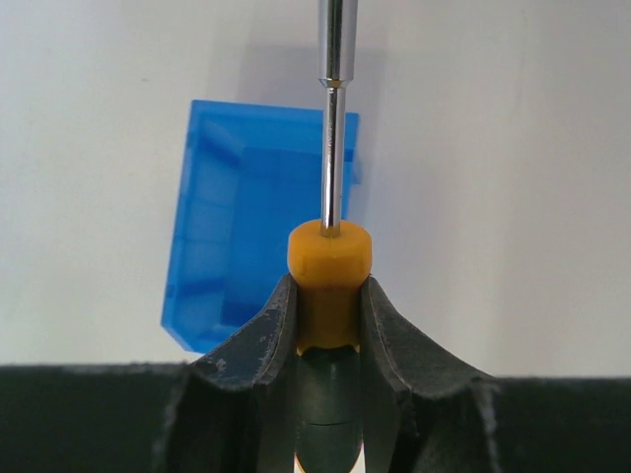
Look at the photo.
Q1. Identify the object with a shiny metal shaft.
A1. It looks like a screwdriver or a similar hand tool.

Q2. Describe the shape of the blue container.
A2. It is rectangular.

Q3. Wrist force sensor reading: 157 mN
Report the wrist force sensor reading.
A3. 157 mN

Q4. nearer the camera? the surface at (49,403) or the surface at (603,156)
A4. surface at (49,403)

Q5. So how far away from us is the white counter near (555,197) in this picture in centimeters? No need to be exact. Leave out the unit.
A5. 43

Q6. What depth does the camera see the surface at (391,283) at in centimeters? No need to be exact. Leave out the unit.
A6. 46

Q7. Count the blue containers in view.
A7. There is one blue container.

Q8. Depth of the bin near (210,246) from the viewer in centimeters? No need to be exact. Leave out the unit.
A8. 44

